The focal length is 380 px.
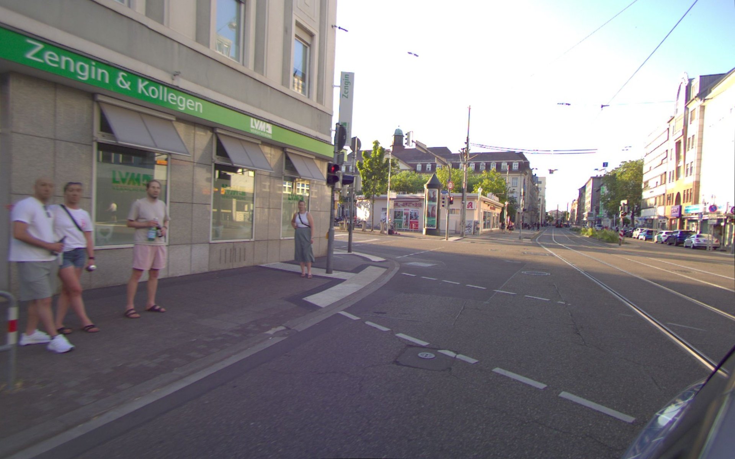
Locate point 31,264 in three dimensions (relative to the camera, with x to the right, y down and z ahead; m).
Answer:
(-3.43, 0.40, 3.95)

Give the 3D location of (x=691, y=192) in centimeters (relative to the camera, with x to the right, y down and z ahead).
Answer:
(4253, -410, 4905)

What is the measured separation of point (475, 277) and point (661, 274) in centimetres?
633

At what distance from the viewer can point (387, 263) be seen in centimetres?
1182

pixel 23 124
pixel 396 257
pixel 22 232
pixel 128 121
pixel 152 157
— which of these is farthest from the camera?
pixel 396 257

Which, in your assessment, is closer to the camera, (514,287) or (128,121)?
(128,121)

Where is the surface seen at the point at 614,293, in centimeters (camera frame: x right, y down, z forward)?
(526, 137, 793)

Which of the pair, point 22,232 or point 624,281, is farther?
point 624,281

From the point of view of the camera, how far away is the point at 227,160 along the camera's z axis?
916 cm

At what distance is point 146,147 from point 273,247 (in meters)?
4.42

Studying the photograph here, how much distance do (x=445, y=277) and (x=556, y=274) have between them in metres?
3.46

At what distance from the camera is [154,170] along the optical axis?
7820 millimetres

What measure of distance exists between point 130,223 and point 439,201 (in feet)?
98.4

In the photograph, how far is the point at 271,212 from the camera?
421 inches

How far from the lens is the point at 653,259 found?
660 inches

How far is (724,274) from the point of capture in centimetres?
1207

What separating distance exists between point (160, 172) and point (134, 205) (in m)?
2.93

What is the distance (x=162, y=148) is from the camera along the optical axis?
274 inches

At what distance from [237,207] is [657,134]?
3219 inches

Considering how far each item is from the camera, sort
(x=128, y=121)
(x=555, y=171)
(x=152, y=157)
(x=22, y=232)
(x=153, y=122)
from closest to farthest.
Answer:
(x=22, y=232) → (x=128, y=121) → (x=153, y=122) → (x=152, y=157) → (x=555, y=171)

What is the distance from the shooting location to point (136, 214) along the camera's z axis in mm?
5272

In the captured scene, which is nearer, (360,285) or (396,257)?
(360,285)

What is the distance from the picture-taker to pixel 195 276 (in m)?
7.95
